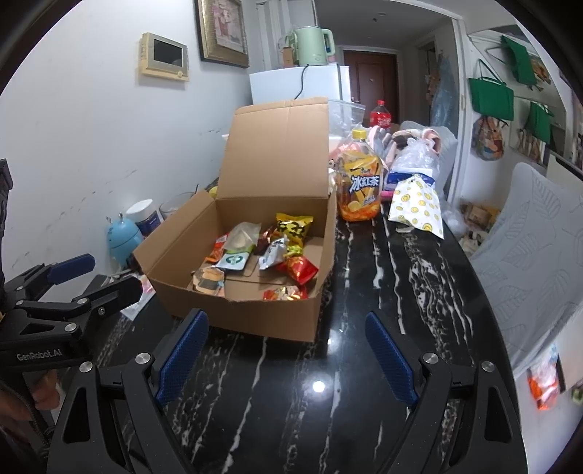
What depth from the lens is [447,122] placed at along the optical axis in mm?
1426

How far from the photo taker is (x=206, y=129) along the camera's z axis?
30.15 inches

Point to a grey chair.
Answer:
[528,248]

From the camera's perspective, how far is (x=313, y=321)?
0.795 ft

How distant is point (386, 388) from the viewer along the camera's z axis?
0.204m

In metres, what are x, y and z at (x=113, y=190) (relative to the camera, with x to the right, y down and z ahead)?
(-0.413, -0.139, 0.406)

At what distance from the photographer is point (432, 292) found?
0.303 meters

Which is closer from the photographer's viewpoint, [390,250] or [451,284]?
[451,284]

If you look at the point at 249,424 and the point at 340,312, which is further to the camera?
the point at 340,312

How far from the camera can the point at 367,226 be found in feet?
1.536

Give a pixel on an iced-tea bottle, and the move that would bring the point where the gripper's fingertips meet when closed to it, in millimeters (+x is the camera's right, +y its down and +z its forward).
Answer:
(359,184), offset (148, -168, 300)

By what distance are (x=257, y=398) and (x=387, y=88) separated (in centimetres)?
417.3

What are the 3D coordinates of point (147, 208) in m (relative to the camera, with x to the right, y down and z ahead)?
(-0.330, -0.095, 0.453)

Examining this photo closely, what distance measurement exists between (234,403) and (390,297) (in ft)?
0.860

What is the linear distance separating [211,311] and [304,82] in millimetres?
1100

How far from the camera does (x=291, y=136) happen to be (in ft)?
1.383

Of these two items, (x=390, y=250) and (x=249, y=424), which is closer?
(x=249, y=424)

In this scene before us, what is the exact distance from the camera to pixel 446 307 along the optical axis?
0.274 m

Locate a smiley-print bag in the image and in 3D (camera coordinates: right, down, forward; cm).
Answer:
[417, 206], at (29.0, -9.4, 43.0)

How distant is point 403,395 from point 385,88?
13.628 ft
